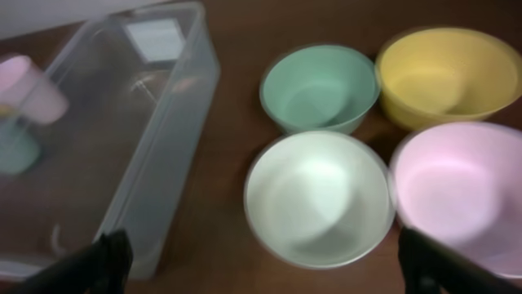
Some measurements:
Q: Mirror this picture across its vertical midline: is the pink bowl near (457, 200) now right or left of centre?
A: Left
Q: Pushing the pink bowl near (457, 200) leftward: does that bring it nearer the image centre?
A: Yes
